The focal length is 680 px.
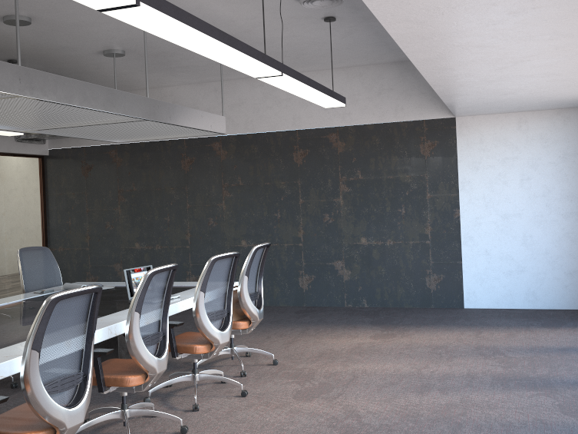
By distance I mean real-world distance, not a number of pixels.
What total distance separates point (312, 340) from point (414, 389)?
6.95 ft

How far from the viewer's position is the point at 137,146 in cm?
1057

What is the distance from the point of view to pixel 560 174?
28.6 ft

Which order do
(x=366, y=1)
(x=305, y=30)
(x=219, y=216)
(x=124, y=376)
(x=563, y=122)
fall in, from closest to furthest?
(x=366, y=1) → (x=124, y=376) → (x=305, y=30) → (x=563, y=122) → (x=219, y=216)

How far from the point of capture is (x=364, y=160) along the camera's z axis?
31.1 ft

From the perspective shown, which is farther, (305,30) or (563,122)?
(563,122)

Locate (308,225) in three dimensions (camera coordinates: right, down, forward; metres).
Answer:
(0.28, 0.12, 9.76)

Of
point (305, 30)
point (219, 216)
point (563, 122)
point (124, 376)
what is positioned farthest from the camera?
point (219, 216)

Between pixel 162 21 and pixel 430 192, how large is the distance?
649 cm

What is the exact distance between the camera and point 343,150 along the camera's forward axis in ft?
31.4

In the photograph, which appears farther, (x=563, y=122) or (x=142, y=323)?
(x=563, y=122)

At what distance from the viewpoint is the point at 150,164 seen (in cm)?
1051

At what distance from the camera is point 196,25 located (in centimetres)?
353

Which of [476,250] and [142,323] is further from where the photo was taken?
[476,250]

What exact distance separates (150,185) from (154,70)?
215cm

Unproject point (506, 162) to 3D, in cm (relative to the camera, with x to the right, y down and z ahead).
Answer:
(282, -71, 890)

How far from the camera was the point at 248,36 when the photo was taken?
7.38 metres

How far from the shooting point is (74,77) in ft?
30.4

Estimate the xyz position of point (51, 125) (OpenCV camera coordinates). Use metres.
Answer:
(-2.15, -0.82, 6.07)

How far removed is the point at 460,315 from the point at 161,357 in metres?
5.07

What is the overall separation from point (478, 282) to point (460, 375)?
3409 millimetres

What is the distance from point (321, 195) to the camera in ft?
31.8

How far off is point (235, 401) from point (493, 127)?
212 inches
